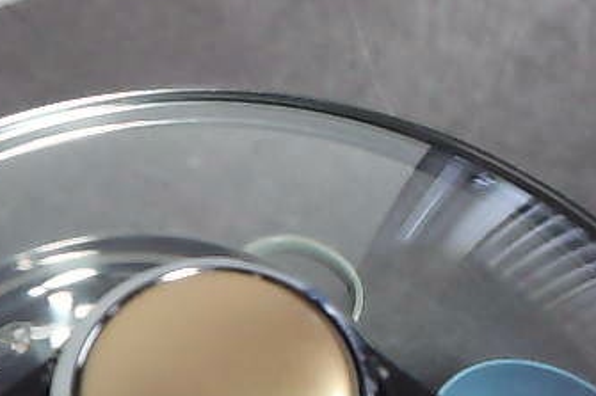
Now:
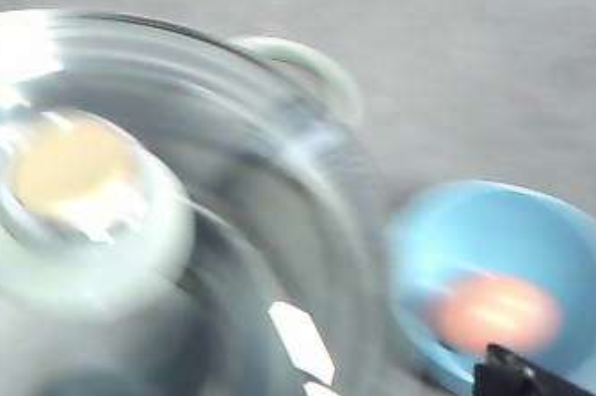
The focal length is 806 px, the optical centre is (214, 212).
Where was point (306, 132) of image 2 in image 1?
hidden
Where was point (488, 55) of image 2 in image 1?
[493, 236]
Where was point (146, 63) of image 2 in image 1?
hidden
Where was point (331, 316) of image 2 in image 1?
out of view
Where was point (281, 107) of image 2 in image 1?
hidden
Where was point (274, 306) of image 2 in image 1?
out of view
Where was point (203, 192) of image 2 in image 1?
hidden
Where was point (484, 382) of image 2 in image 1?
on the gripper
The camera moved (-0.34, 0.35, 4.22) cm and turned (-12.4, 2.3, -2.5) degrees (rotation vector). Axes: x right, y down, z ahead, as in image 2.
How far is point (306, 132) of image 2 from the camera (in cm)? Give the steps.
Match in image 1: hidden, so can't triangulate
Depth by eye ~ 34.6 cm
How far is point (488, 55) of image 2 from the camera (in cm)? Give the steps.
Match in image 1: (493, 236)
Lens distortion: small
Without the rotation = (493, 236) rotated by (12.4, -2.3, 2.5) degrees = (464, 72)
Shift in x = 464 - 488 = -24 px
Pixels from centre = 464 - 214 = 250 px
Depth = (focal length * move right - pixels from centre * move ahead) / shift = (806 * (-0.34) - 250 * 4.22) / (-24) = (-274.04 - 1055) / (-24) = -1329.04 / (-24) = 55.4 cm
